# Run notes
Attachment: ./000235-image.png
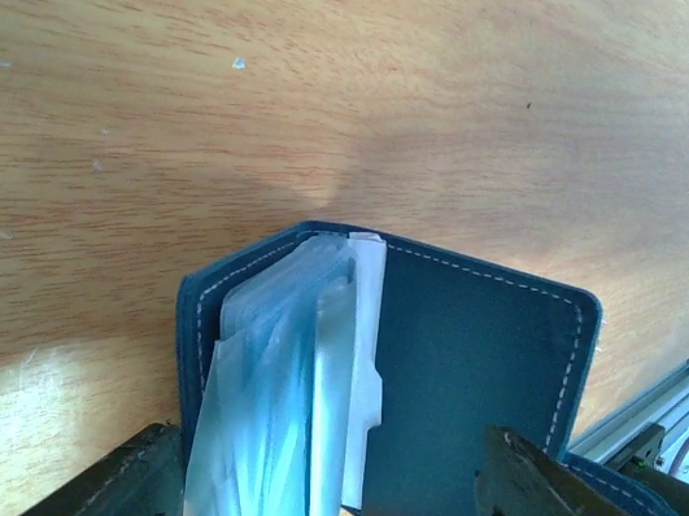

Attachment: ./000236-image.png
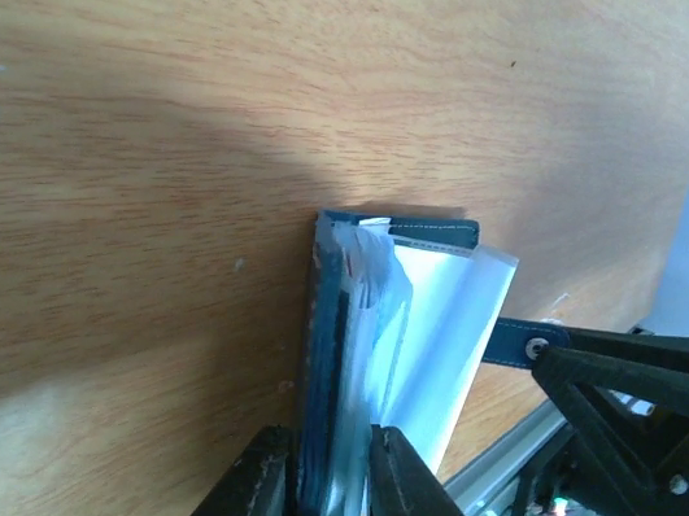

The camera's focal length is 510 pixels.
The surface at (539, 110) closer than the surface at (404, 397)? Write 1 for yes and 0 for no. 0
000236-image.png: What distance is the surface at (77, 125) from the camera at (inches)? 3.5
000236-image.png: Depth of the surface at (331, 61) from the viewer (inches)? 5.2
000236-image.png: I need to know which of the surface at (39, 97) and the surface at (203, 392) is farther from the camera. surface at (203, 392)
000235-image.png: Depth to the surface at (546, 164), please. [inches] 9.7
